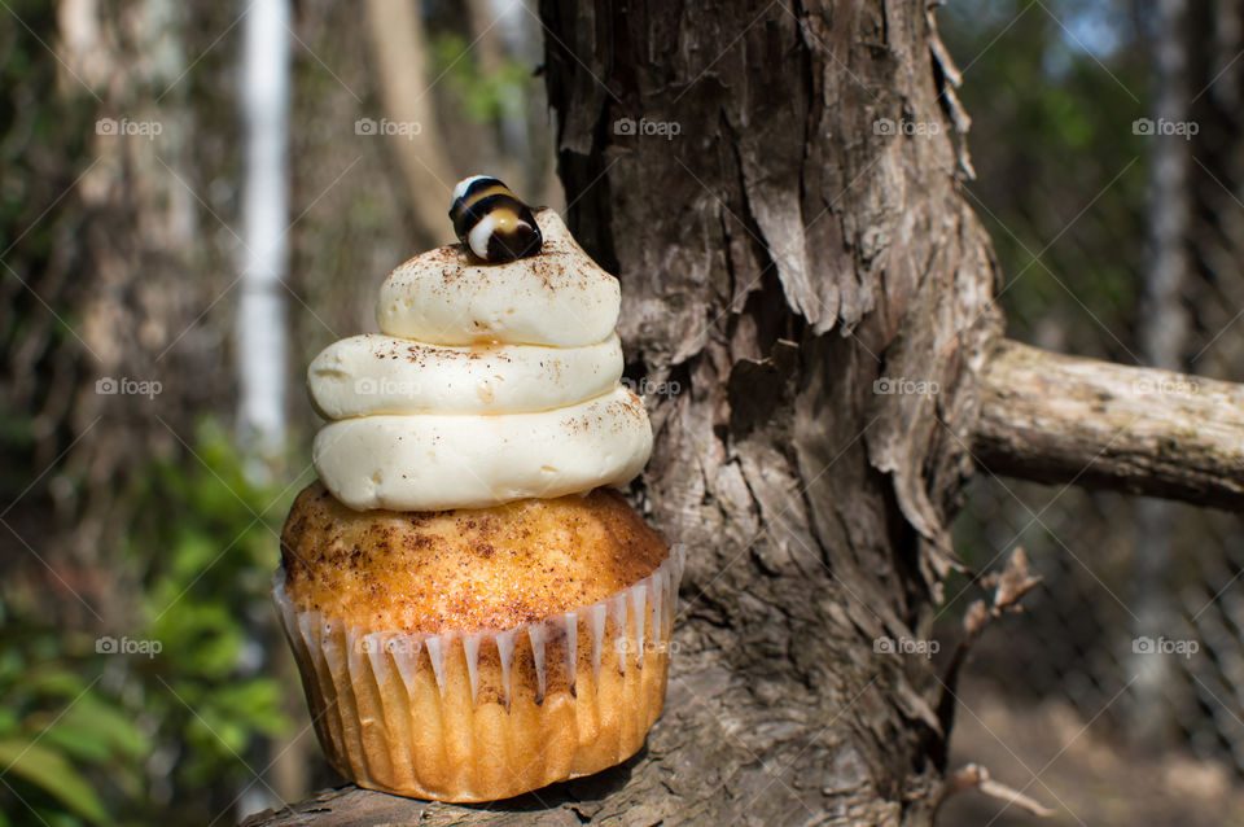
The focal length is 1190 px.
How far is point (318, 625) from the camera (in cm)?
19.8
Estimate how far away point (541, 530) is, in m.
0.20
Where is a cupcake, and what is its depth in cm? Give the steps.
Location: (481, 525)
Edges: (465, 800), (496, 183)
Size in pixels = √((496 − 465)² + (800 − 183)²) = 618 px
Real size ≈ 10.1 cm
Distance = focal length × real size ÷ size in pixels = 1190 × 10.1 ÷ 618 = 19.4 cm
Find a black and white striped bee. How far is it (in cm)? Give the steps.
Location: (493, 221)
Edges: (455, 187), (534, 254)
Size in pixels = √((534 − 455)² + (254 − 187)²) = 104 px
Real size ≈ 1.7 cm
Distance = focal length × real size ÷ size in pixels = 1190 × 1.7 ÷ 104 = 19.5 cm
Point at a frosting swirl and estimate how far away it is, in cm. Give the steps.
Location: (481, 384)
Edges: (315, 438), (618, 342)
Size in pixels = √((618 − 315)² + (438 − 342)²) = 318 px
Real size ≈ 5.1 cm
Distance = focal length × real size ÷ size in pixels = 1190 × 5.1 ÷ 318 = 19.1 cm
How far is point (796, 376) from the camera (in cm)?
22.6
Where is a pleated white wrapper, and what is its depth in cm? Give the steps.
Location: (486, 694)
Edges: (311, 713), (665, 674)
Size in pixels = √((665 − 311)² + (713 − 674)²) = 356 px
Real size ≈ 5.9 cm
Distance = focal length × real size ÷ size in pixels = 1190 × 5.9 ÷ 356 = 19.7 cm
